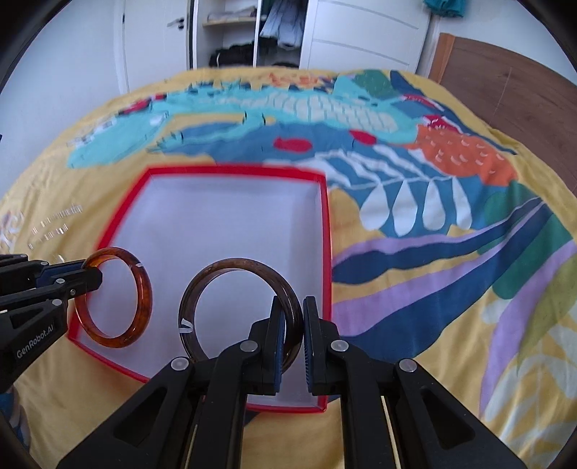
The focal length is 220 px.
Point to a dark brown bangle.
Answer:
(216, 274)

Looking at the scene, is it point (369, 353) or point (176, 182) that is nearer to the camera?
point (369, 353)

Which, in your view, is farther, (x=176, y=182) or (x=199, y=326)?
(x=176, y=182)

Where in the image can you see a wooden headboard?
(505,79)

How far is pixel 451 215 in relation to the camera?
0.811ft

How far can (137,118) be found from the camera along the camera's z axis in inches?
16.06

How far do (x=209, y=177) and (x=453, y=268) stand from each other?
0.923 ft

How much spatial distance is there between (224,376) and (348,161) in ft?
0.979

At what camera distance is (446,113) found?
0.429 meters

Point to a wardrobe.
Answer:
(252,33)

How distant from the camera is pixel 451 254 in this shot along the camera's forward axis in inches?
8.15

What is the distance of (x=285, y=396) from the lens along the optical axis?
0.129 m

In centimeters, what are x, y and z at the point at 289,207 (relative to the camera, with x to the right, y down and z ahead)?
(-0.4, -4.0, 23.1)

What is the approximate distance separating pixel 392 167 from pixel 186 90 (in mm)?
662

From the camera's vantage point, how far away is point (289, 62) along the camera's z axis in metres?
1.333

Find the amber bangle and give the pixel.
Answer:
[142, 288]

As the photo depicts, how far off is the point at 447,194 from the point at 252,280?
30.1 cm

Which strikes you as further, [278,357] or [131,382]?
[131,382]

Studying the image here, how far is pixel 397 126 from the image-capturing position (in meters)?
0.426

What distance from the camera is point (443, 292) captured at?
178mm

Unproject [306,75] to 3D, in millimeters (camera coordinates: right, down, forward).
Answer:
(53, -697, 714)
